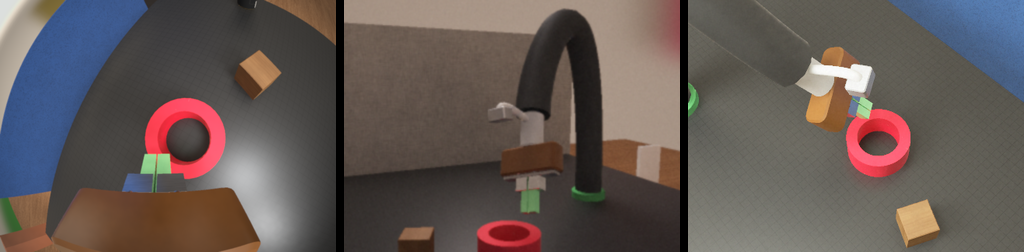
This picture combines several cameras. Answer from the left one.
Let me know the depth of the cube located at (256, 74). around 177 millimetres
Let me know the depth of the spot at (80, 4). around 302 millimetres
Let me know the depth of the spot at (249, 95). around 226 millimetres
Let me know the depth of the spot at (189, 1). around 292 millimetres
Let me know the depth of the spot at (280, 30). around 220 millimetres
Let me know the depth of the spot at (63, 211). around 297 millimetres
